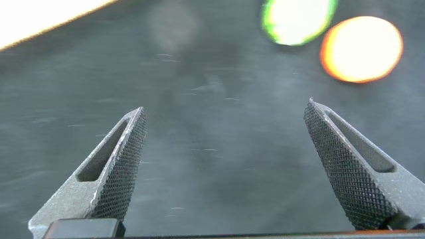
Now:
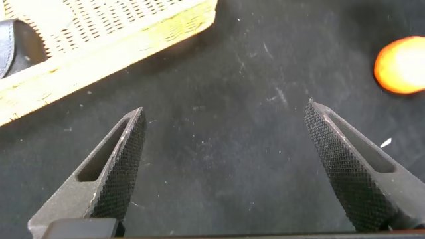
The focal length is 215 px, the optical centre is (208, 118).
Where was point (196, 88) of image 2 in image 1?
[108, 76]
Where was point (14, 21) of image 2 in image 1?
out of view
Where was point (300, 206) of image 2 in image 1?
[232, 208]
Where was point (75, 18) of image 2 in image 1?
out of view
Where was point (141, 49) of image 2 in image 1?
[19, 24]
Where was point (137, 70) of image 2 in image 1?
[25, 52]
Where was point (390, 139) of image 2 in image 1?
hidden
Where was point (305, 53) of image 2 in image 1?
[249, 32]
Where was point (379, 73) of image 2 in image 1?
[330, 58]
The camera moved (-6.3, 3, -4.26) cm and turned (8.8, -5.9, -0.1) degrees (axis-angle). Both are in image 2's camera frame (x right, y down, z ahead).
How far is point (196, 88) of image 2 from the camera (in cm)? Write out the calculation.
Match in image 1: (108, 76)
Lens distortion: small
Corrected for the turn = (108, 76) rotated by (-8.8, 5.9, 0.1) degrees = (135, 110)
Disparity in x = 135 - 196 = -61 px
Pixels from centre = 135 - 208 = -73 px
Depth = (focal length * move right - pixels from centre * move ahead) / disparity = (215 * (-6.3) - (-73) * (-4.26)) / (-61) = (-1354.5 - 310.98) / (-61) = -1665.48 / (-61) = 27.3 cm
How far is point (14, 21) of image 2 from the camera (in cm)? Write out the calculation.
Match in image 1: out of view, so can't triangulate
Depth: about 21.2 cm
